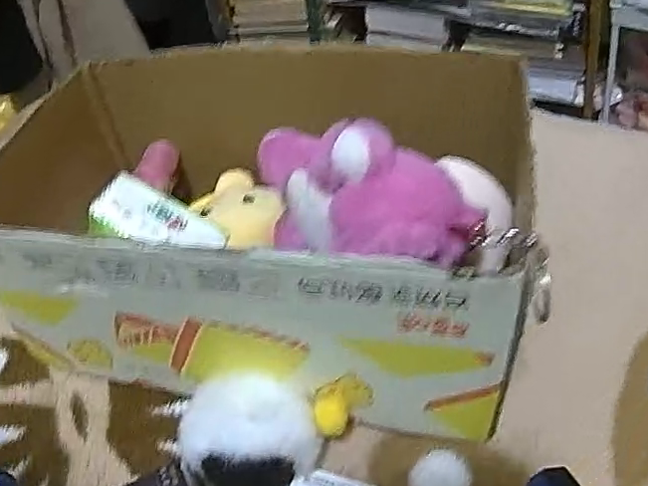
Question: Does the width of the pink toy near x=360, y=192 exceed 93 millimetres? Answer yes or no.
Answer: No.

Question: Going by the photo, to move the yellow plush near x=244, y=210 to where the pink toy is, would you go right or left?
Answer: Right.

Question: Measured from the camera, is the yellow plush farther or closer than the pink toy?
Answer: Farther.

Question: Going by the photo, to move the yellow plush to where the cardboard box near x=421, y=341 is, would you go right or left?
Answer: Right.

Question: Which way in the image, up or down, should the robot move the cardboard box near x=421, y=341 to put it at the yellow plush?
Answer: Up.

